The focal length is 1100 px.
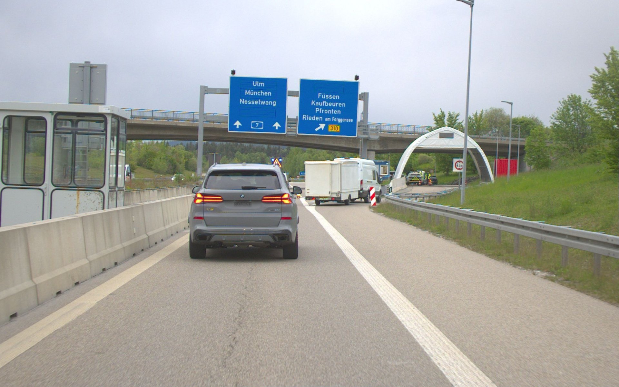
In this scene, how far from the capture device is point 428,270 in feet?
59.5

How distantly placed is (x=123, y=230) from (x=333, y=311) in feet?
24.3

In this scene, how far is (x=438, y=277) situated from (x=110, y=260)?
504 centimetres

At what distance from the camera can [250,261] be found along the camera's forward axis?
1987 centimetres

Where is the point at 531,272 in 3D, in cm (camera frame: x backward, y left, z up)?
(-1828, -371, -136)

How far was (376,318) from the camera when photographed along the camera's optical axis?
1202 centimetres

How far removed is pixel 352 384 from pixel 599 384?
1847mm

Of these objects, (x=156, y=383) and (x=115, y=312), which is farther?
(x=115, y=312)

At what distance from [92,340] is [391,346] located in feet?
8.96

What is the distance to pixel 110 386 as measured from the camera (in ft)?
25.9

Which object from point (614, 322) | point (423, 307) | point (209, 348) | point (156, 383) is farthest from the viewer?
point (423, 307)

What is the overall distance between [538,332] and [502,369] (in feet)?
7.54

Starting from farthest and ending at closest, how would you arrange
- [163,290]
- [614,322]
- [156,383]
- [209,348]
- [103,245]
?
[103,245] → [163,290] → [614,322] → [209,348] → [156,383]

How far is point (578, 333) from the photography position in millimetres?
10911

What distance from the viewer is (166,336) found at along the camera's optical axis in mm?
10546

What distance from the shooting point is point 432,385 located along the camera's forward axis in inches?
321

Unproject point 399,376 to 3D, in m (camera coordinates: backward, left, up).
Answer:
(-8.48, -0.71, -1.43)

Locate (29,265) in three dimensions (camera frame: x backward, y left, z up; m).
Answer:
(-12.10, 3.05, -0.82)

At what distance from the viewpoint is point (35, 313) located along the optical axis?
12.0 m

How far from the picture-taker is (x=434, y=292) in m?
14.7

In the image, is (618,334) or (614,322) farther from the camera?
(614,322)

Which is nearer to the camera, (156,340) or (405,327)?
(156,340)

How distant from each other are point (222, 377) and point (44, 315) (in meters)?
4.12
